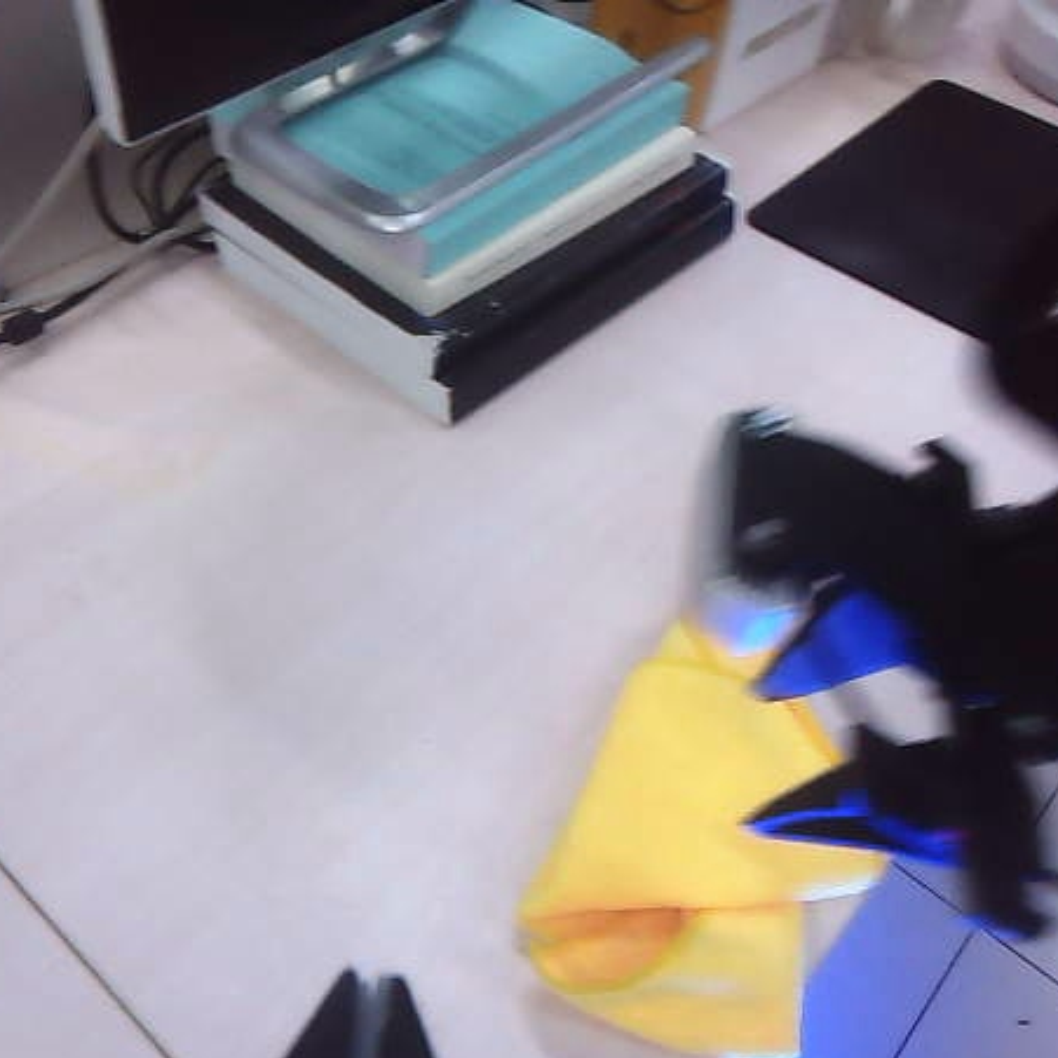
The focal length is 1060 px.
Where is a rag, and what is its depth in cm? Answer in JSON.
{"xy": [690, 871], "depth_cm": 42.1}
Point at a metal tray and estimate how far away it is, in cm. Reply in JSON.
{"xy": [479, 120], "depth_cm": 64.8}
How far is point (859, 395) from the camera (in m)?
0.663
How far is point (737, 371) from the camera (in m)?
0.669
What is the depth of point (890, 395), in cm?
66.5
